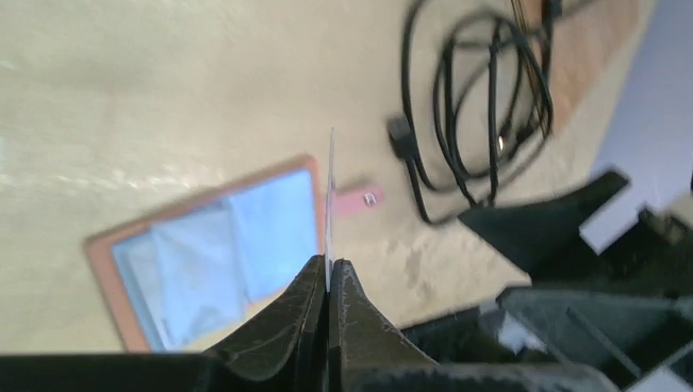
Which is the far one, the point at (x=511, y=255) or the point at (x=537, y=79)?
The point at (x=537, y=79).
does the camera sit more than 30 centimeters from the point at (x=553, y=10)
(yes/no)
Yes.
Order the point at (x=444, y=291) and the point at (x=111, y=158) by distance to the camera: which is closest?
The point at (x=111, y=158).
Need depth of the point at (x=509, y=310) from the camera.
Roughly 23.5 centimeters.
